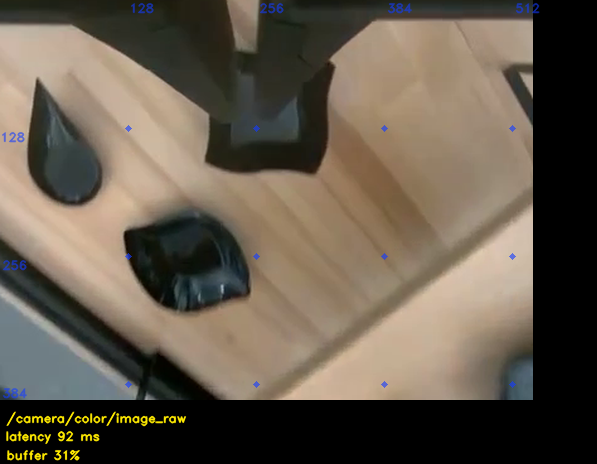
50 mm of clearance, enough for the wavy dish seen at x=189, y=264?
no
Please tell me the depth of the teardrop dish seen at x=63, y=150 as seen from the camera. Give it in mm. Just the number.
297
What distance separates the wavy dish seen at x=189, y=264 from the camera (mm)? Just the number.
329
